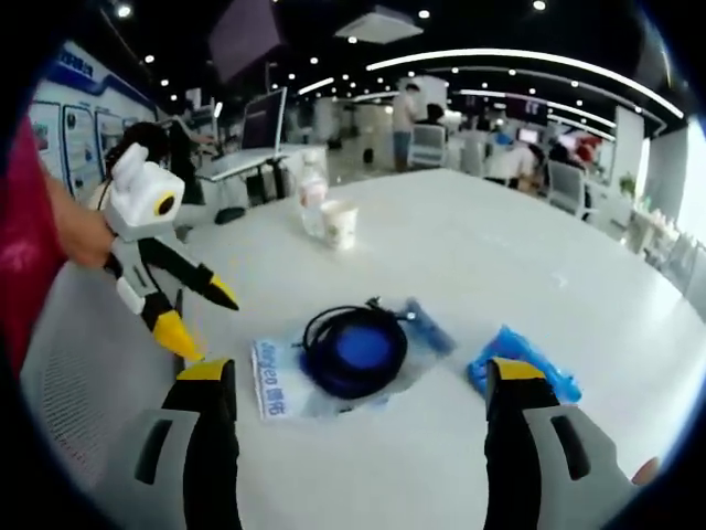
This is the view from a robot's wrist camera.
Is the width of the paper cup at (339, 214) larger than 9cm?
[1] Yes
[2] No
2
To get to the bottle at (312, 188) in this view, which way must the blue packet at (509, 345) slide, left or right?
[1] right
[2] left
2
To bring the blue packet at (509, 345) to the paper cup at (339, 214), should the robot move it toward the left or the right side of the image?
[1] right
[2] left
2
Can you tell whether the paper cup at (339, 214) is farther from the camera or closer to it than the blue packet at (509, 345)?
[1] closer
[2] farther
2
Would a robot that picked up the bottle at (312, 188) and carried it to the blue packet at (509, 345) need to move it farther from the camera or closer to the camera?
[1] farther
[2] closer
2
